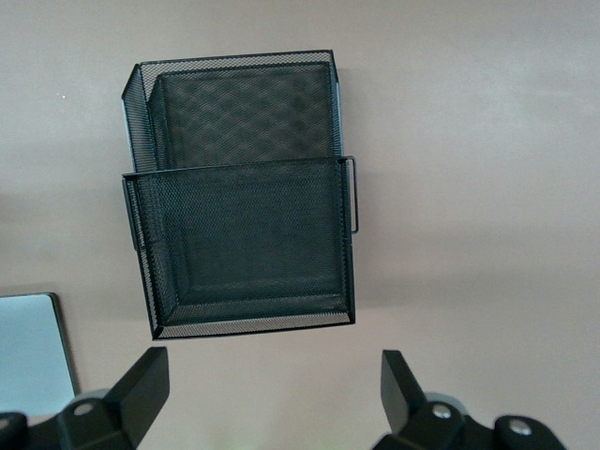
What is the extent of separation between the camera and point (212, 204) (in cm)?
54.4

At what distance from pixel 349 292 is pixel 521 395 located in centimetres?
44.0

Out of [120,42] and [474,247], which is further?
[474,247]

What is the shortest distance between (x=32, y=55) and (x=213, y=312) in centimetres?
44.1

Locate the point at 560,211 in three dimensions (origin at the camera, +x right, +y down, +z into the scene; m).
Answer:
(0.411, -0.024, 0.572)

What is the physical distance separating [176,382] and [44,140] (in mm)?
437

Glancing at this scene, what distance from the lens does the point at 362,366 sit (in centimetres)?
61.9

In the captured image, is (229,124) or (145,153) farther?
(229,124)

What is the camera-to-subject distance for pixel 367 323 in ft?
1.977

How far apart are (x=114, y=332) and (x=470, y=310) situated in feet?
1.937

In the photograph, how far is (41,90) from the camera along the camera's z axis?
51.5 cm

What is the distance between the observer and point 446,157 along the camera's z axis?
1.807 feet

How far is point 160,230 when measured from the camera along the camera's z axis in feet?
1.555

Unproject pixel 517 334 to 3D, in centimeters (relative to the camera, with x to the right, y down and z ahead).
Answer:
(36.6, 18.4, 61.4)

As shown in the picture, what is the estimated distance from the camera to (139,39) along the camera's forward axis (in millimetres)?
506

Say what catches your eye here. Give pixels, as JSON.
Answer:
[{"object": "black mesh basket", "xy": [242, 202]}]

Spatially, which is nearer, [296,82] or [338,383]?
[296,82]

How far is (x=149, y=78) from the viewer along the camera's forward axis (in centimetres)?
46.8
